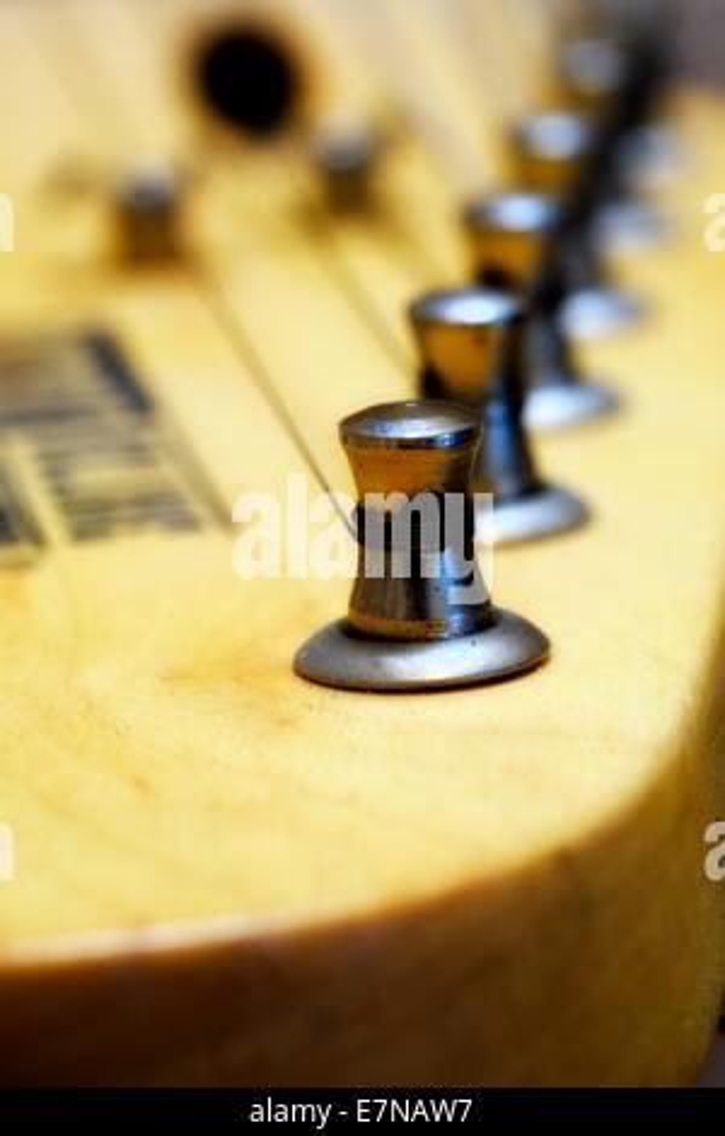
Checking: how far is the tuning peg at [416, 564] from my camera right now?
202 mm

